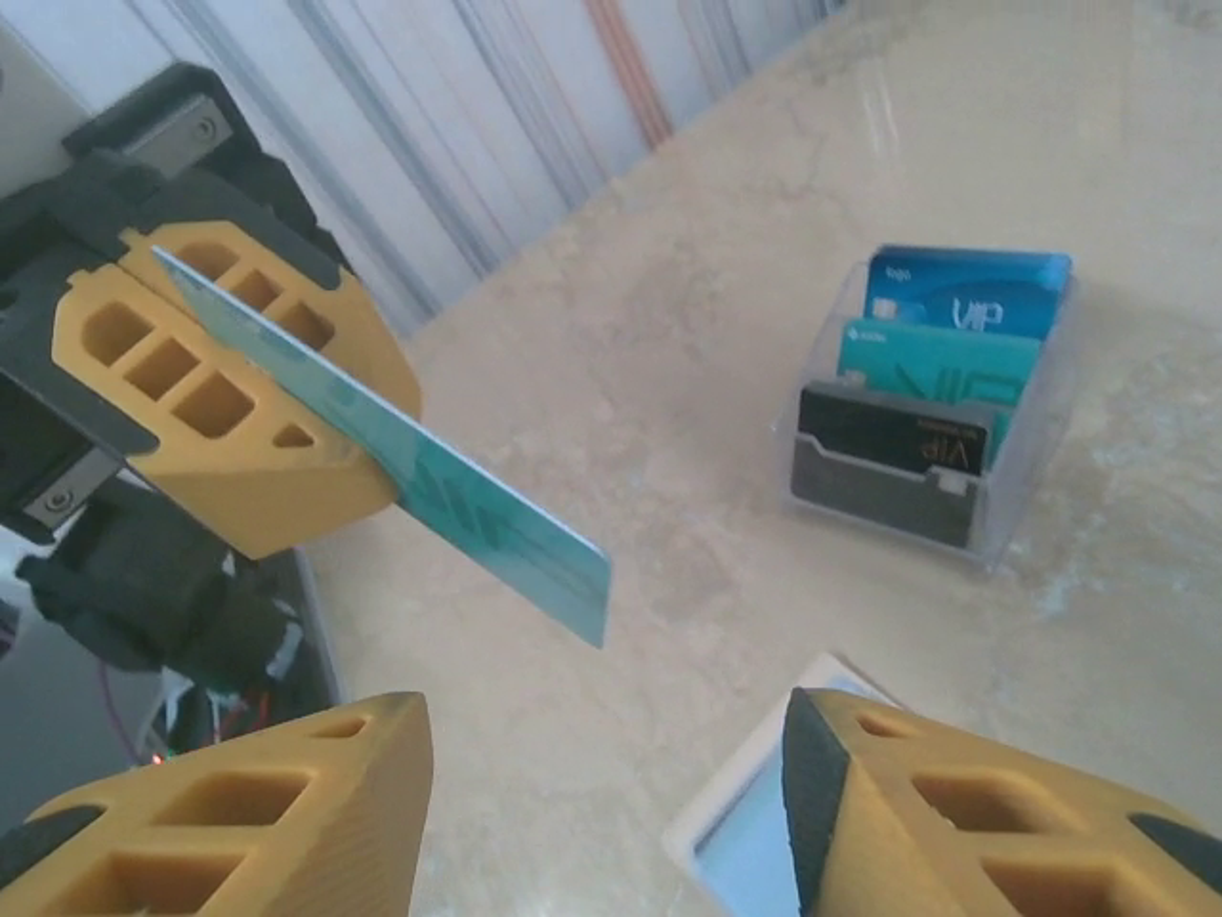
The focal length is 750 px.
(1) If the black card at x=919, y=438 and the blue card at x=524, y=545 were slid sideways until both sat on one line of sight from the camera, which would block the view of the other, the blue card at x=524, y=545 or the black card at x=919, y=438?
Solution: the blue card
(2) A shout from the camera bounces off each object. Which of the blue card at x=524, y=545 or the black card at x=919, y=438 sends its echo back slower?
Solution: the black card
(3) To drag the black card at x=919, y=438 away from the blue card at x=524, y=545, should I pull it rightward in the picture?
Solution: yes
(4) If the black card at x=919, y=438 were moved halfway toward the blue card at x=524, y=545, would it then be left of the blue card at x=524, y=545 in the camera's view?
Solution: no
